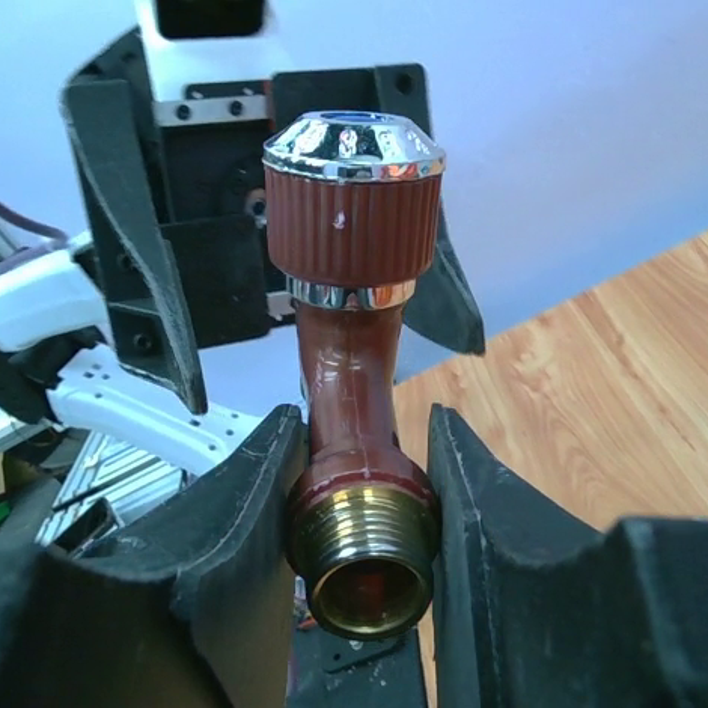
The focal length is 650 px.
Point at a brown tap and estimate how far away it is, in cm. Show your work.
Position in the image: (351, 161)
Opposite edges: (353, 112), (353, 637)
Span in pixels = 637 − 112 = 525 px
True span ≈ 9.9 cm
Distance from the camera = focal length × true span ÷ span in pixels = 650 × 9.9 ÷ 525 = 12.3 cm
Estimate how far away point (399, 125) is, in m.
0.13
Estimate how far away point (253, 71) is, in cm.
24.4
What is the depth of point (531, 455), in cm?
58.7
